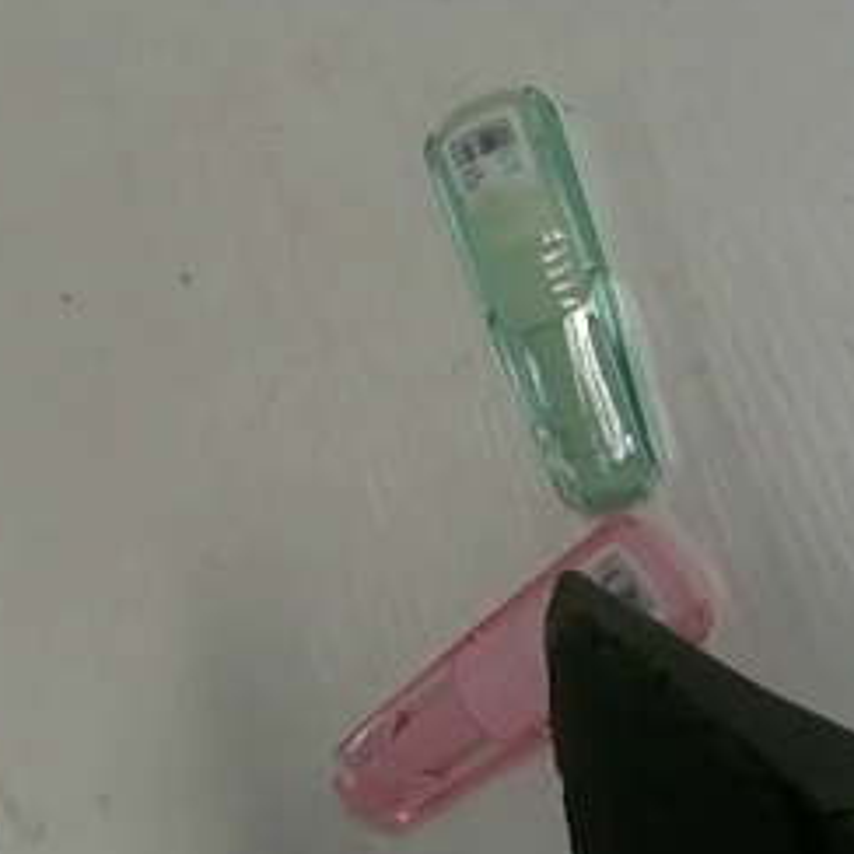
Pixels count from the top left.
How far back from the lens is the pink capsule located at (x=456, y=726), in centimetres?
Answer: 26.8cm.
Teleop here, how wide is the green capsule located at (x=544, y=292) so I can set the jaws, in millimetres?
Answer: 25mm.
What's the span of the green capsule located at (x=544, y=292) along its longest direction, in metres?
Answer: 0.085m.
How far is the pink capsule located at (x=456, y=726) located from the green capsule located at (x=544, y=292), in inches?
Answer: 3.4in.
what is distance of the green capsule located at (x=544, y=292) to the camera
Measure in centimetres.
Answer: 26.5cm.
